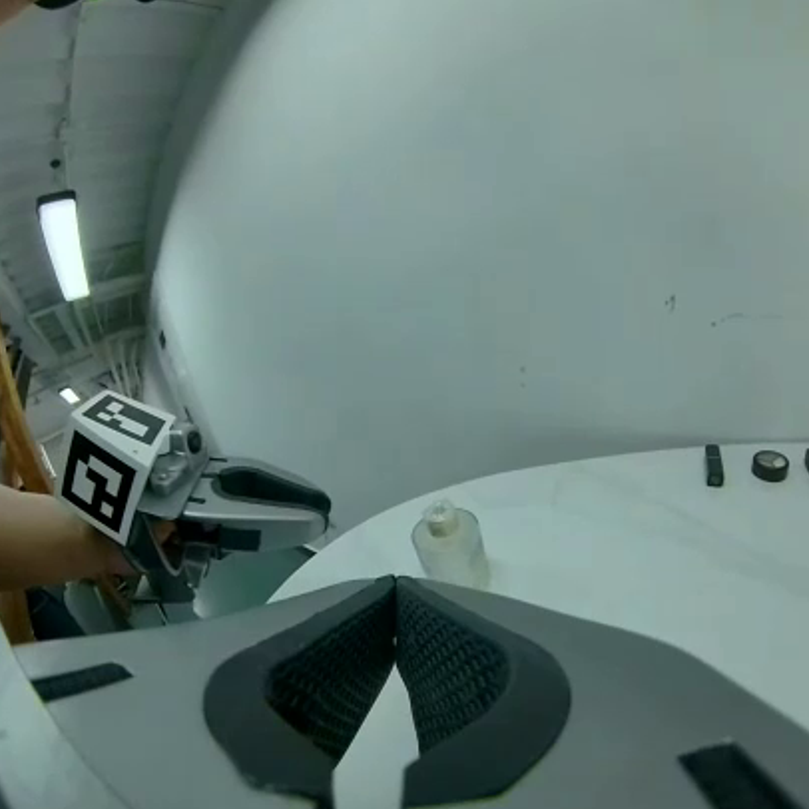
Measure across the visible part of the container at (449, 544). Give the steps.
True span ≈ 6.5 cm
Edge pixels: (416, 554), (482, 539)
Span in pixels = sqrt((482 - 416)^2 + (554 - 539)^2) = 68 px
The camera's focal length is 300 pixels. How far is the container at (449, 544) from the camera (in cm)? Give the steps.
Distance = focal length * true span / span in pixels = 300 * 6.5 / 68 = 28.7 cm
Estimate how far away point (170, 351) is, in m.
2.13
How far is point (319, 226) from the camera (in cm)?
63.3
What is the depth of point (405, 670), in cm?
9.3
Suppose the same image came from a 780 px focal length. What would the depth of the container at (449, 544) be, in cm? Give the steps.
Distance = focal length * true span / span in pixels = 780 * 6.5 / 68 = 74.6 cm
